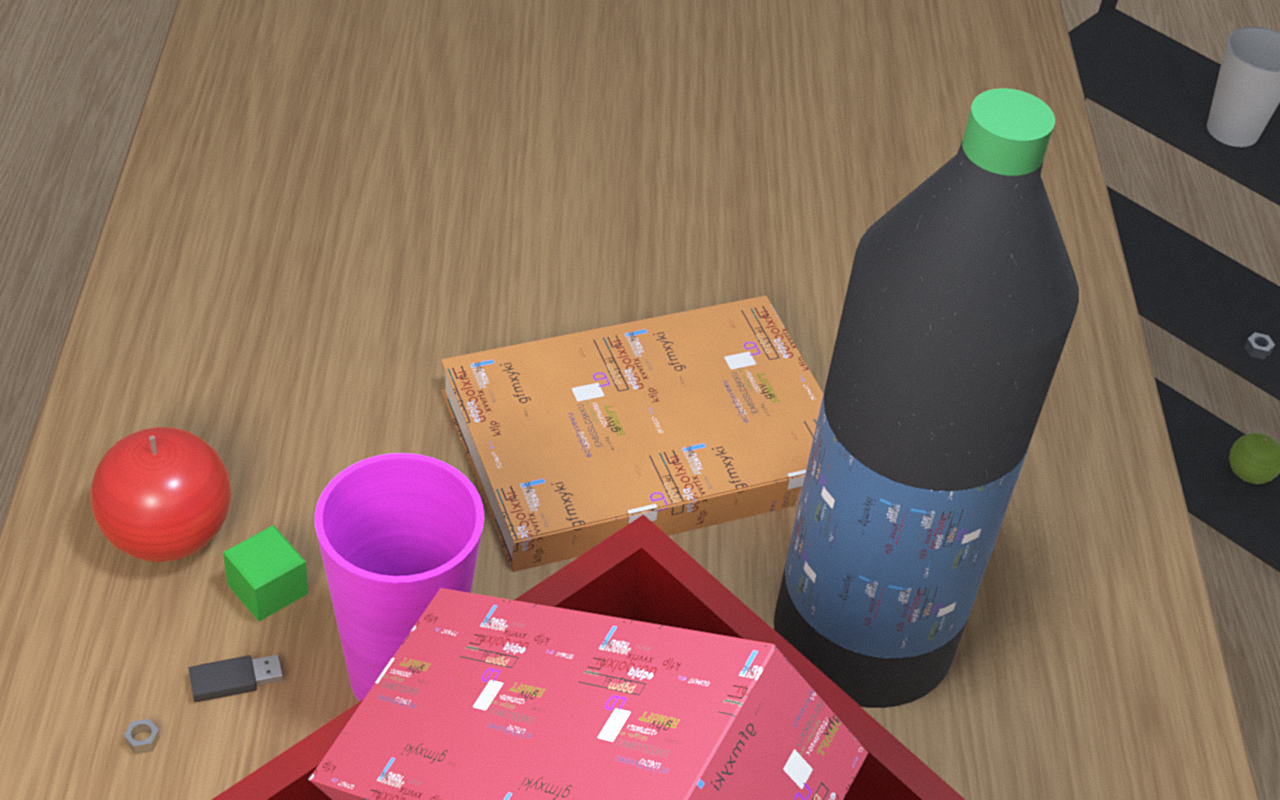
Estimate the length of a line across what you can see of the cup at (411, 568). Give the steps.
Real span ≈ 6.4 cm
Edges: (329, 587), (477, 554)
Span in pixels = √((477 − 329)² + (587 − 554)²) = 152 px
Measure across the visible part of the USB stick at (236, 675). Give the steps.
Real span ≈ 4.0 cm
Edges: (191, 684), (280, 667)
Span in pixels = √((280 − 191)² + (684 − 667)²) = 91 px
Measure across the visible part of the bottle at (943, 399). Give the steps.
Real span ≈ 8.5 cm
Edges: (831, 360), (1033, 431)
Span in pixels = √((1033 − 831)² + (431 − 360)²) = 214 px
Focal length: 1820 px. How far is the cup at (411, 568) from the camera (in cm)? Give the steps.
Distance = focal length × real span / span in pixels = 1820 × 6.4 / 152 = 76.6 cm
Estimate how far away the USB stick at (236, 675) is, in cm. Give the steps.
Distance = focal length × real span / span in pixels = 1820 × 4.0 / 91 = 80.0 cm
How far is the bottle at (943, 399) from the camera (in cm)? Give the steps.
Distance = focal length × real span / span in pixels = 1820 × 8.5 / 214 = 72.3 cm
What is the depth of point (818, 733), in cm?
59.9
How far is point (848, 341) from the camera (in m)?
0.717
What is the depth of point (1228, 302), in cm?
208.0
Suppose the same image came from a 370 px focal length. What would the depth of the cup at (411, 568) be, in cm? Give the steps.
Distance = focal length × real span / span in pixels = 370 × 6.4 / 152 = 15.6 cm
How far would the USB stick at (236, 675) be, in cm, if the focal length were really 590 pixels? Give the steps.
Distance = focal length × real span / span in pixels = 590 × 4.0 / 91 = 25.9 cm
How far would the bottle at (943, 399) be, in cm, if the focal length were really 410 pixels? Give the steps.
Distance = focal length × real span / span in pixels = 410 × 8.5 / 214 = 16.3 cm
